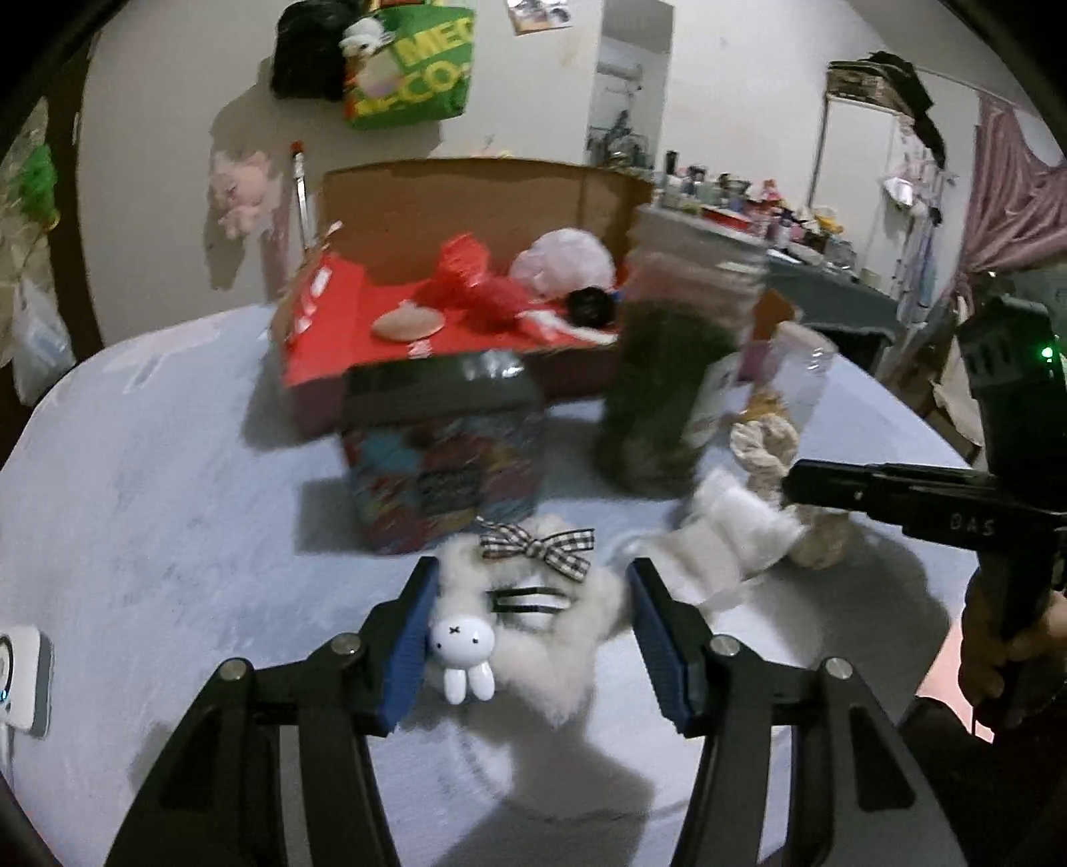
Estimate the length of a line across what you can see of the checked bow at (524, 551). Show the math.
Actual size ~ 3.0 cm
Edges: (482, 549), (585, 555)
Size in the image = sqrt((585 - 482)**2 + (555 - 549)**2) = 103 px
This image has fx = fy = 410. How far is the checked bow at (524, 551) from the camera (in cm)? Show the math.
Depth = focal length * actual size / size in the image = 410 * 3.0 / 103 = 11.9 cm
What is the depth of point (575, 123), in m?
0.985
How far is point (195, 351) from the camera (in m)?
0.272
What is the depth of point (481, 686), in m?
0.088
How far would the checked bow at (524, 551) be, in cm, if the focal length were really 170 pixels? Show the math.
Depth = focal length * actual size / size in the image = 170 * 3.0 / 103 = 5.0 cm
